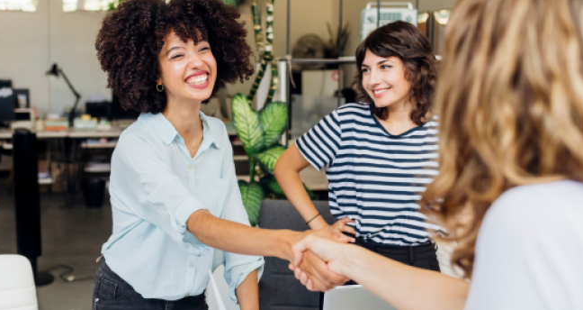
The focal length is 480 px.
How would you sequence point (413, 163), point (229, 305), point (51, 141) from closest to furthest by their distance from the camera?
1. point (413, 163)
2. point (229, 305)
3. point (51, 141)

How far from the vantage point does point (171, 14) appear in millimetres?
1414

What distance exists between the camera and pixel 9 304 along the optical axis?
1.24 m

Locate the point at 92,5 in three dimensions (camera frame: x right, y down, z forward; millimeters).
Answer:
(-3440, -2571, 8403)

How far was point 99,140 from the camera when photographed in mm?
6963

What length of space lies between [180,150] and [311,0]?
28.6 feet

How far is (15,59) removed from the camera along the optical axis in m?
8.19

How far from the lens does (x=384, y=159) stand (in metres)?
1.65

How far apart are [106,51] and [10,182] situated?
7.36 meters

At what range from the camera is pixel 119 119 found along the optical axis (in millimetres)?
7563

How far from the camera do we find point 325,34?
952 cm

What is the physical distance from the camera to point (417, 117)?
1673 millimetres

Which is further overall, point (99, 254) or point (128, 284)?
point (99, 254)

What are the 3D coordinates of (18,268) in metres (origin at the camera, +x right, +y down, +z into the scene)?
(-0.72, 0.30, 1.29)

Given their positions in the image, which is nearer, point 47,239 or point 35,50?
point 47,239

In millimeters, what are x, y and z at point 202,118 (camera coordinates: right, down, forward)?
(-274, -113, 1502)

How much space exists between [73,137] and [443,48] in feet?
22.7

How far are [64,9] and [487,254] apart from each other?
364 inches

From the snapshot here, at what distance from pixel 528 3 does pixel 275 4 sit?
357 inches

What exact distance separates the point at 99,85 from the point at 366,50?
760cm

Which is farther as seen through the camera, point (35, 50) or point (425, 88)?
point (35, 50)

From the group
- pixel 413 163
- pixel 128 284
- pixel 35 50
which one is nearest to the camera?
pixel 128 284

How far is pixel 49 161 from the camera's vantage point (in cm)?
689
